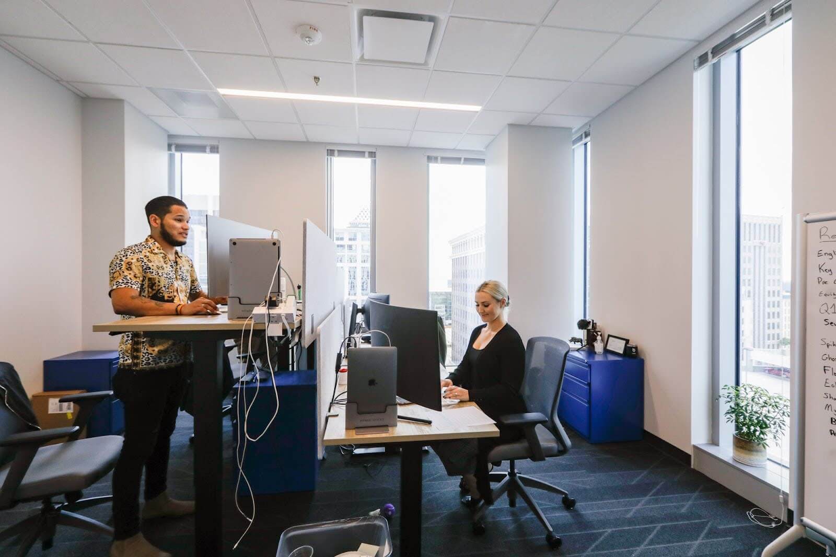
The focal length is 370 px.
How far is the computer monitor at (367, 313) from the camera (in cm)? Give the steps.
Edges: (389, 294), (365, 327)
Physical span ~ 31.3 cm
Apparent span = sqrt((389 - 365)**2 + (327 - 294)**2) = 41 px
Distance = focal length * physical span / apparent span = 370 * 31.3 / 41 = 282.5 cm
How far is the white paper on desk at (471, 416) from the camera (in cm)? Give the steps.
Edges: (444, 408), (491, 424)
Physical span ~ 20.8 cm
Apparent span = sqrt((491 - 444)**2 + (424 - 408)**2) = 50 px
Distance = focal length * physical span / apparent span = 370 * 20.8 / 50 = 153.9 cm
